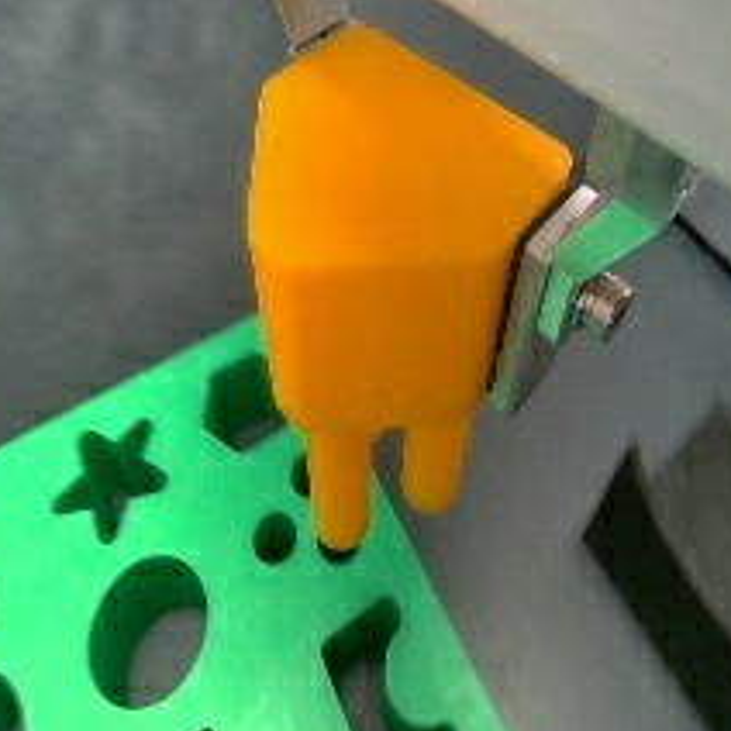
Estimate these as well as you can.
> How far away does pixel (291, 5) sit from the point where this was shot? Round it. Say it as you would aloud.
thirteen centimetres
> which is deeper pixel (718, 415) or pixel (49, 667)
pixel (718, 415)
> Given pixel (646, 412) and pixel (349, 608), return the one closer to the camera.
pixel (349, 608)
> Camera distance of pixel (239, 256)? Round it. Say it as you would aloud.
thirty-nine centimetres
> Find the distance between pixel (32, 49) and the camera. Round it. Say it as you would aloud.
thirty-three centimetres
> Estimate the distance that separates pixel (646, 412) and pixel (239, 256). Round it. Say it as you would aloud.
twenty-nine centimetres
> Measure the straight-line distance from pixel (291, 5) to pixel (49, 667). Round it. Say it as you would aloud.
twenty-three centimetres
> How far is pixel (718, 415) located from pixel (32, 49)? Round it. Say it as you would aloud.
forty-five centimetres
